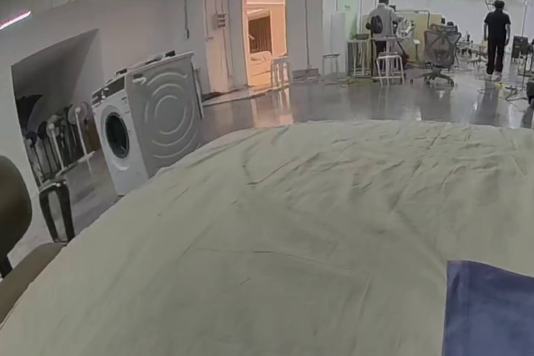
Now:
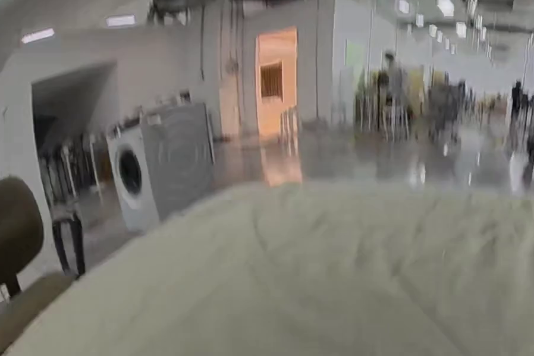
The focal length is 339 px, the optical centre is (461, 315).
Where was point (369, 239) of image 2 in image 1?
[365, 174]
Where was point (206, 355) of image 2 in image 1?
[194, 299]
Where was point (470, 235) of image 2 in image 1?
[470, 169]
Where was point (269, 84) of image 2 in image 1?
[258, 38]
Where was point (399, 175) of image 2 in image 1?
[394, 118]
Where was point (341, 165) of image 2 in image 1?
[334, 112]
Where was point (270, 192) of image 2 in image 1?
[261, 135]
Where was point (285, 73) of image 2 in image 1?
[274, 25]
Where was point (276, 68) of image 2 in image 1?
[264, 20]
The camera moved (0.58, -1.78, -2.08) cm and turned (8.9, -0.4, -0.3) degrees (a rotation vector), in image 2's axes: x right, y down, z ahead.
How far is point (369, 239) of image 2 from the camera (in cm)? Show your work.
Same point in image 1: (365, 174)
Lens distortion: too large to triangulate
Depth: about 54.2 cm
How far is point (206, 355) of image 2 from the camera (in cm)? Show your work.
Same point in image 1: (194, 299)
Lens distortion: too large to triangulate
Depth: about 29.7 cm
